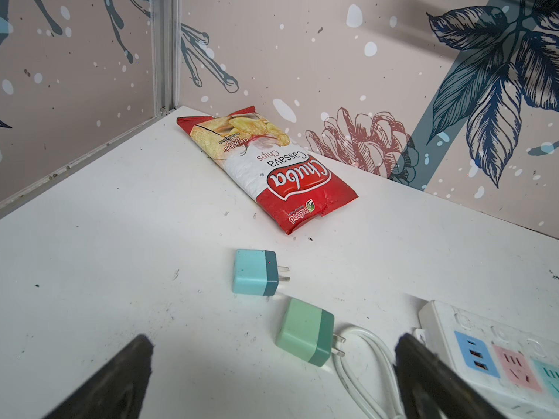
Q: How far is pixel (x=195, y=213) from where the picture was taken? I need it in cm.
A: 32.6 cm
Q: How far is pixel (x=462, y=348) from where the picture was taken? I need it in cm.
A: 25.5 cm
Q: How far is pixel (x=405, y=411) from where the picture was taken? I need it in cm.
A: 9.3 cm
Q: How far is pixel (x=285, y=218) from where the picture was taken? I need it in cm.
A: 33.2 cm
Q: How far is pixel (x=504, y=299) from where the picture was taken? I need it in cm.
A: 37.4 cm
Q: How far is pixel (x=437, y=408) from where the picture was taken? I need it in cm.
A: 7.6 cm
